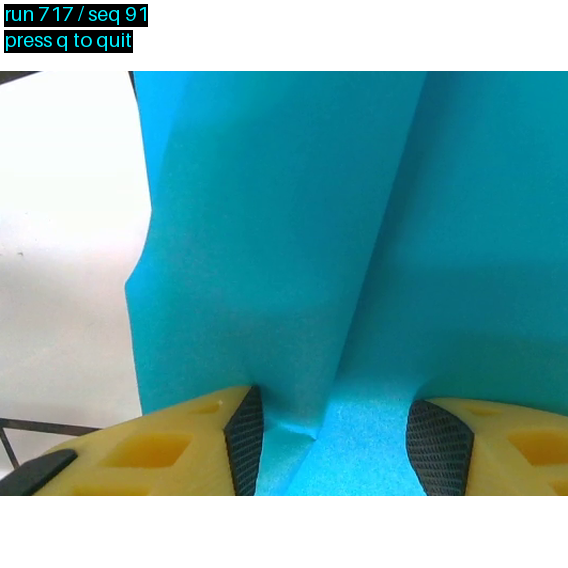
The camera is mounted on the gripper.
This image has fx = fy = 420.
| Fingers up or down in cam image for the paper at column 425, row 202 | Up. |
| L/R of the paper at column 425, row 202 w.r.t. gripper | Right. |
